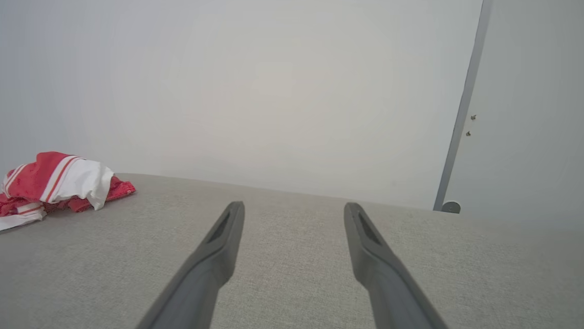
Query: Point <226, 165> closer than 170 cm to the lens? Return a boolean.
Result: true
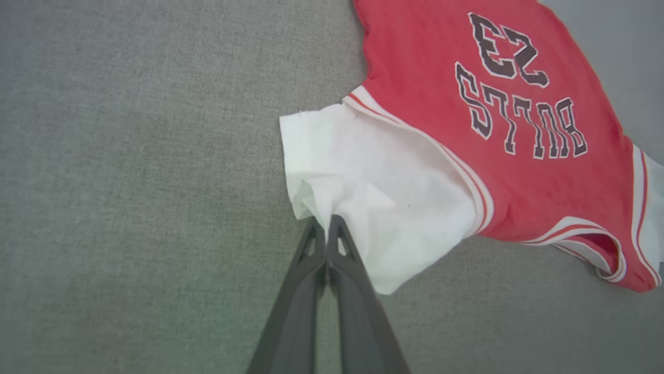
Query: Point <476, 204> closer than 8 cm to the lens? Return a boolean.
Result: false
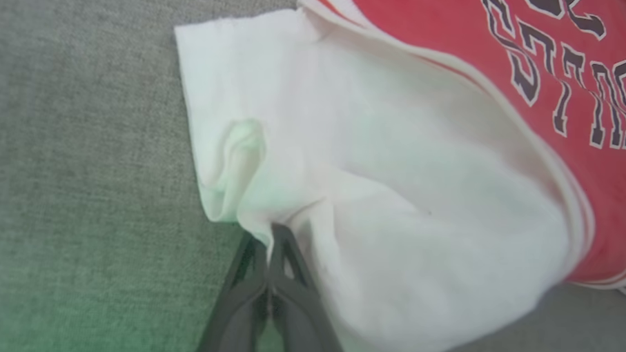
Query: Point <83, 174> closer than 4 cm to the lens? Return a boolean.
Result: false
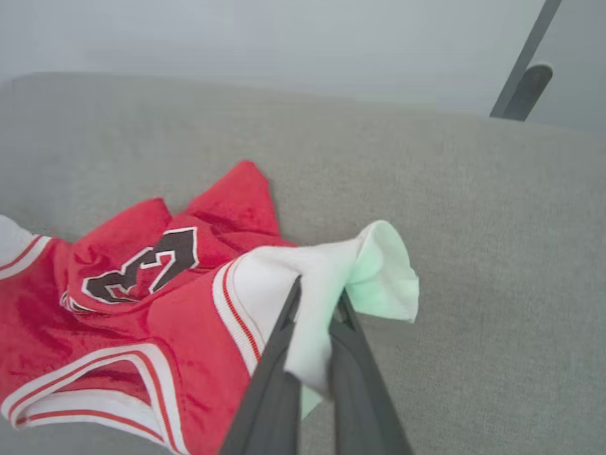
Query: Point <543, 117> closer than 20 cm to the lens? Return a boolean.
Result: false
